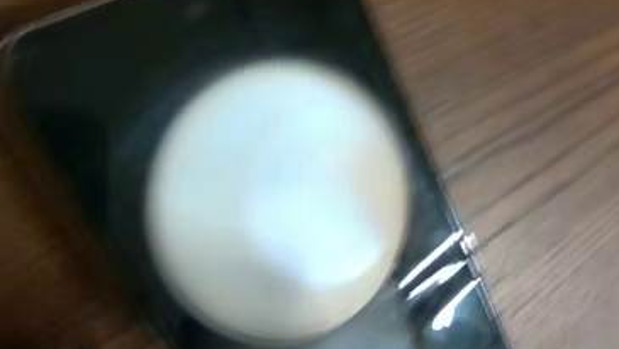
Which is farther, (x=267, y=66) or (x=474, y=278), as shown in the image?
(x=474, y=278)

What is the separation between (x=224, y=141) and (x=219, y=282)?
2.7 cm

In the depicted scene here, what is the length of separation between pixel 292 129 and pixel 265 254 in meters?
0.026

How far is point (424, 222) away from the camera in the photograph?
0.427ft

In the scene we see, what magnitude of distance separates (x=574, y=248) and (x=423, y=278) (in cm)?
6.2

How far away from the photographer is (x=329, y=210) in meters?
0.118

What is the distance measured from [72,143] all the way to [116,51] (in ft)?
0.059

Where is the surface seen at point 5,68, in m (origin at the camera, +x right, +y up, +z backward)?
(-0.049, 0.017, -0.095)

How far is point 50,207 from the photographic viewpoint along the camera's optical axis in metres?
0.101

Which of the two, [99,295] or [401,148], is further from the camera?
[401,148]

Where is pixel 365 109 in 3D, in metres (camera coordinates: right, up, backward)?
(0.012, 0.014, -0.121)

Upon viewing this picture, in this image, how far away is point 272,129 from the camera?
11.2 centimetres

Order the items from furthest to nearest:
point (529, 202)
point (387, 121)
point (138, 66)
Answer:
point (529, 202) → point (387, 121) → point (138, 66)

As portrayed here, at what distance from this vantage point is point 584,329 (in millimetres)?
164

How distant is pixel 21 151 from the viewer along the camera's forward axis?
99 millimetres

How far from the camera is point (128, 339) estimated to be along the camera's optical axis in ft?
0.348

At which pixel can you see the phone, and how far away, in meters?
[277, 219], 0.113 meters

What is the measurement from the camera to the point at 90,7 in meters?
0.100
